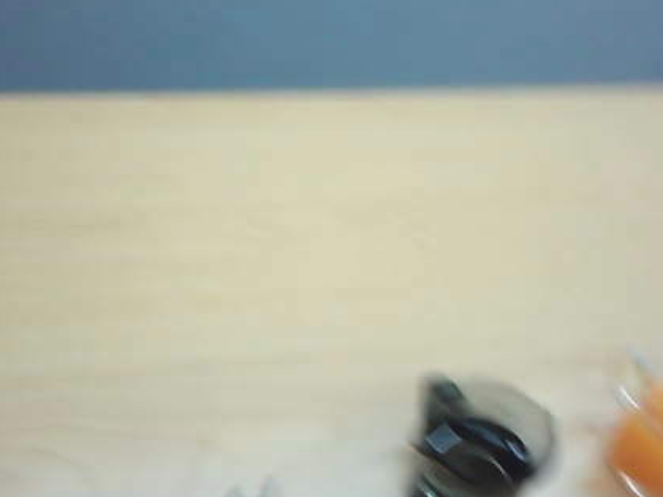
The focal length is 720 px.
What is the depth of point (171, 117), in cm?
61.8
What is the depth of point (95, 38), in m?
1.35
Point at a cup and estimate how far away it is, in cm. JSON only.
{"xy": [484, 440], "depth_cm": 31.6}
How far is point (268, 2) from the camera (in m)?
1.41
